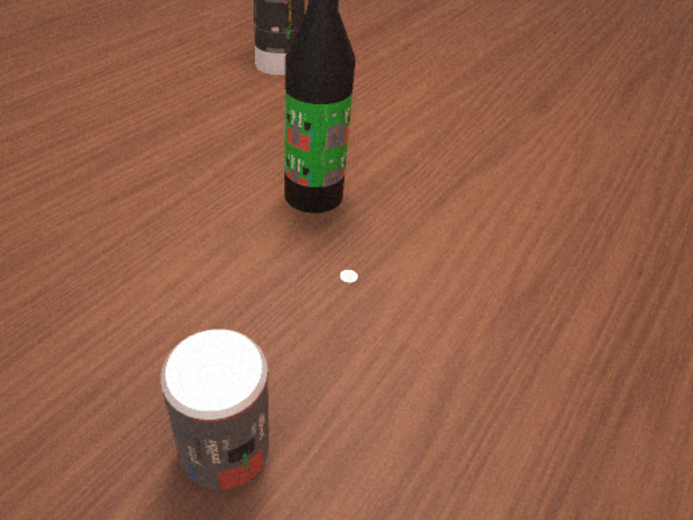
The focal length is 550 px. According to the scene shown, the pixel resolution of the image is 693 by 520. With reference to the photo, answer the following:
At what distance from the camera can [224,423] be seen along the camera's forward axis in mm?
363

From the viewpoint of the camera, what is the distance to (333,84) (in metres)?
0.57

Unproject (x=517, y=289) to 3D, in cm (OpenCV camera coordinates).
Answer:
(18.2, 3.1, 61.8)

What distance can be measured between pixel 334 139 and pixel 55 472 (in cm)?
42.0

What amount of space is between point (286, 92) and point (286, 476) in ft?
1.27

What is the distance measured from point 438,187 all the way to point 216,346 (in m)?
0.44

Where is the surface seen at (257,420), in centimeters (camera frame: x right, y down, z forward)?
(-6.3, 11.2, 39.0)

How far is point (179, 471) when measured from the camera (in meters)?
0.44

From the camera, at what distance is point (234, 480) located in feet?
1.38

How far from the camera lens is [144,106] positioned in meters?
0.85

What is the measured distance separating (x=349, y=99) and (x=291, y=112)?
0.07 m

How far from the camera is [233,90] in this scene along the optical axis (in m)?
0.90

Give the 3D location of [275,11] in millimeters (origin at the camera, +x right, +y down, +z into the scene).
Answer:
(-116, -409, 878)

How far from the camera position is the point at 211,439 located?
0.37 m

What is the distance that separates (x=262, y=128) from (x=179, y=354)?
51.0cm

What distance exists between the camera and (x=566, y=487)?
0.46 meters

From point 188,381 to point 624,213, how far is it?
59.8 cm

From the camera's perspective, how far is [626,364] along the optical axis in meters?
0.56
